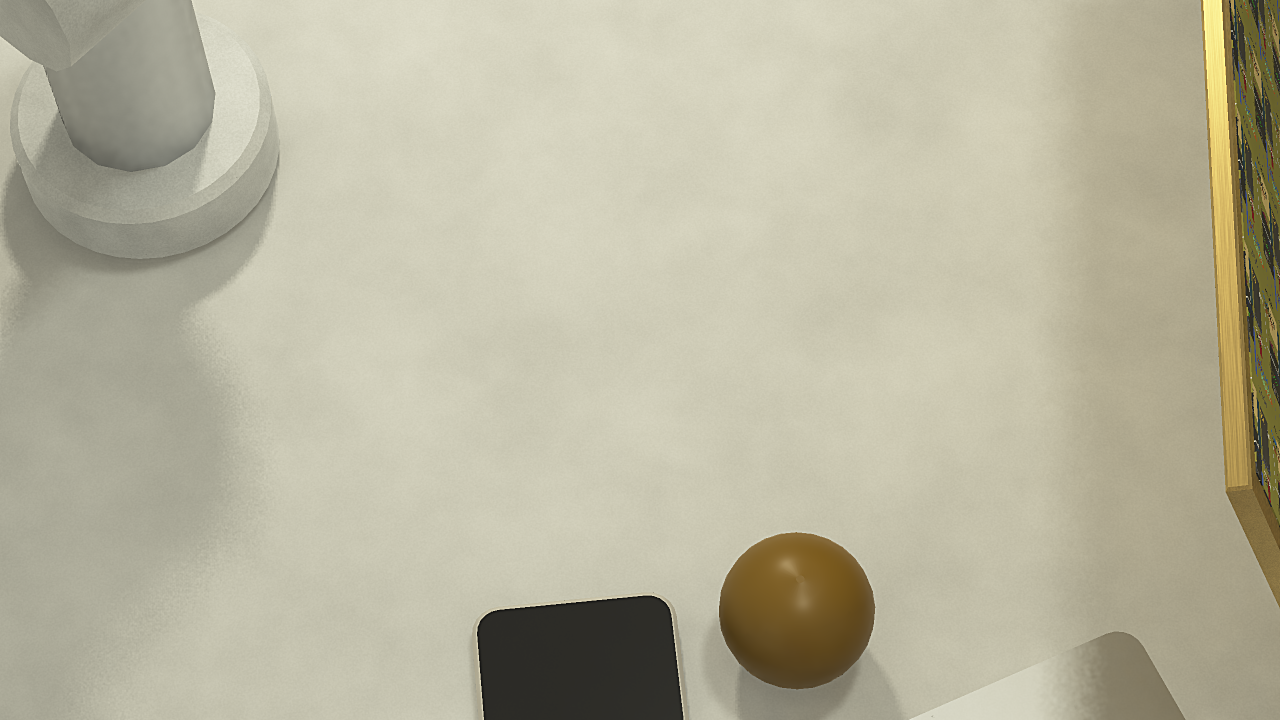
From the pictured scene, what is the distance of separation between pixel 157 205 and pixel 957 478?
0.329 metres

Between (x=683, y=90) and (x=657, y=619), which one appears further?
(x=683, y=90)

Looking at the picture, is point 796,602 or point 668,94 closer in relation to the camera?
point 796,602

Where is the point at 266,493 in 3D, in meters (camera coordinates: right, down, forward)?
(-0.143, 0.051, 1.054)

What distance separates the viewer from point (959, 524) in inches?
41.18

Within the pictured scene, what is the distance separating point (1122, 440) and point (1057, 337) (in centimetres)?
5.0

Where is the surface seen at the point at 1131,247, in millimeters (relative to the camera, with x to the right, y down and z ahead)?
(197, -45, 1103)

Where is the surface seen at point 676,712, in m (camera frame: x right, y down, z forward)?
(0.013, 0.129, 1.002)

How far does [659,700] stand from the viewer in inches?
39.54

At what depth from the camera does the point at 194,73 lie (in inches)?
41.66

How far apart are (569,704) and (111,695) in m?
0.170

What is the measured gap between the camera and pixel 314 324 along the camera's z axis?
42.87 inches

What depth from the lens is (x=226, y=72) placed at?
1104 mm

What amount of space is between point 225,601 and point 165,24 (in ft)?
0.710

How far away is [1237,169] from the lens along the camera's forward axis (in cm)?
88.1

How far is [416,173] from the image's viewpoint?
1.122 meters

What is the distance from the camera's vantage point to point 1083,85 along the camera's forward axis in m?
1.140

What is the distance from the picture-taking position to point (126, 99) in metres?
1.039

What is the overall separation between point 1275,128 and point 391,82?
1.210ft

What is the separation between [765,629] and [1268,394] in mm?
202
